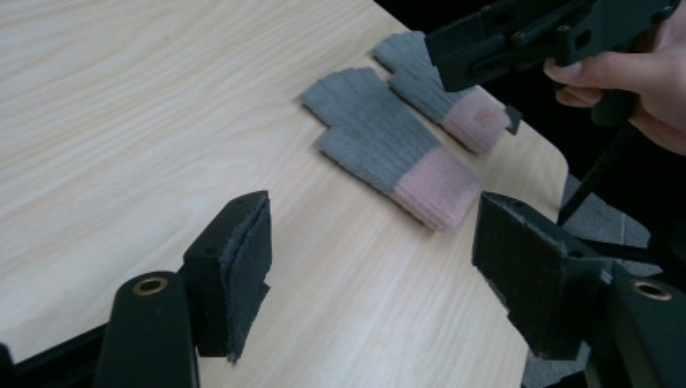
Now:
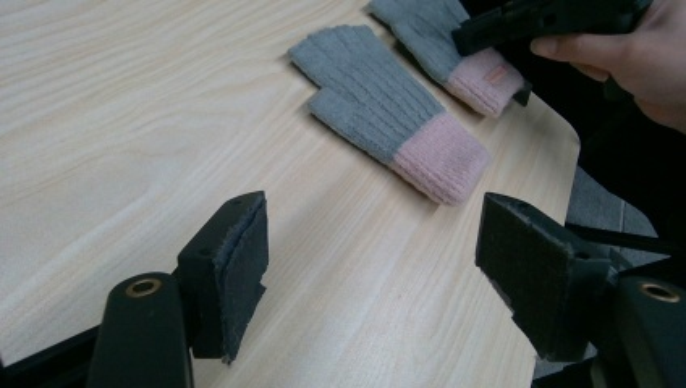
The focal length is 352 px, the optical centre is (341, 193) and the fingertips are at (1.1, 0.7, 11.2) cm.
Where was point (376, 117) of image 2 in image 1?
[378, 152]
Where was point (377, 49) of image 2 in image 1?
[380, 89]
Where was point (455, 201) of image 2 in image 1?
[448, 228]
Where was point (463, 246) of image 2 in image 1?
[457, 267]
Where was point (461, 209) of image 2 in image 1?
[455, 234]
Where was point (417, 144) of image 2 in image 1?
[415, 177]
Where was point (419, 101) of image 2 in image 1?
[417, 136]
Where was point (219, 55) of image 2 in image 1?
[241, 101]
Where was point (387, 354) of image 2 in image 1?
[390, 365]
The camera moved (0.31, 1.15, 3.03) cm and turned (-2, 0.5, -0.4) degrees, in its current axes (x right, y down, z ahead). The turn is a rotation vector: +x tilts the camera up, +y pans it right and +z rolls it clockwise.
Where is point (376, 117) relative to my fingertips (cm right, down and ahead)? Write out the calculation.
Same point in image 1: (378, 152)
Lens distortion: small
Without the rotation = (378, 152) rotated by (2, -0.5, 0.4) degrees = (375, 140)
Disparity in y = 140 − 117 = 23 px
Pixels from centre = 140 − 193 = -53 px
Depth = (focal length × move down − pixels from centre × move ahead) / disparity = (352 × 1.15 − (-53) × 3.03) / 23 = (404.8 − (-160.59)) / 23 = 565.39 / 23 = 24.6 cm
Right of the camera = (x − centre x) × depth / focal length = (376 − 341) × 24.6 / 352 = 2.4 cm
Down from the camera = (y − centre y) × depth / focal length = (117 − 193) × 24.6 / 352 = -5.3 cm
Offset = (right, down, depth) − fingertips = (2.4, -5.3, 24.6) − (1.1, 0.7, 11.2) = (1.3, -6.0, 13.4) cm
Would closing now pinch that exact spot? no
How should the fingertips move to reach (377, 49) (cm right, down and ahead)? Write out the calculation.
Same point in image 1: (380, 89)
Lens distortion: small
Without the rotation = (380, 89) rotated by (2, -0.5, 0.4) degrees = (378, 76)
Disparity in y = 76 − 49 = 27 px
Pixels from centre = 76 − 193 = -117 px
Depth = (focal length × move down − pixels from centre × move ahead) / disparity = (352 × 1.15 − (-117) × 3.03) / 27 = (404.8 − (-354.51)) / 27 = 759.31 / 27 = 28.1 cm
Right of the camera = (x − centre x) × depth / focal length = (377 − 341) × 28.1 / 352 = 2.9 cm
Down from the camera = (y − centre y) × depth / focal length = (49 − 193) × 28.1 / 352 = -11.5 cm
Offset = (right, down, depth) − fingertips = (2.9, -11.5, 28.1) − (1.1, 0.7, 11.2) = (1.8, -12.2, 16.9) cm
Would closing now pinch that exact spot? no
